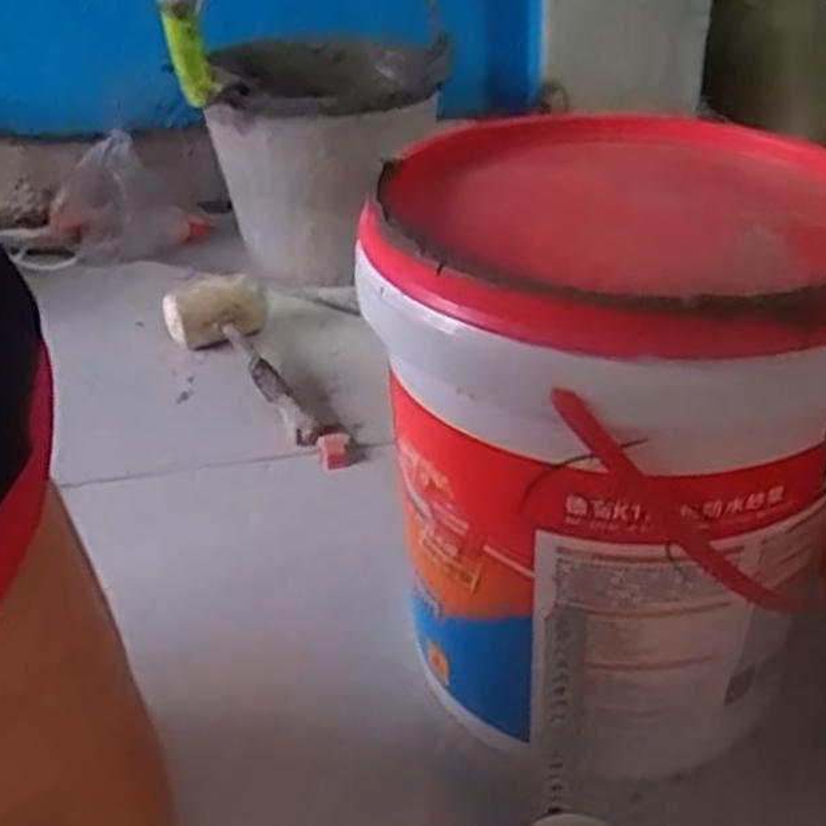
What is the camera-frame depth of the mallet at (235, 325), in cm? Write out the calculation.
Edges: (163, 297), (352, 461)
Actual size across the view ≈ 25.6 cm
Size in the image = √((352 − 163)² + (461 − 297)²) = 250 px
Focal length ≈ 950 px
Distance from the camera = focal length × actual size / size in the image = 950 × 25.6 / 250 = 97.3 cm
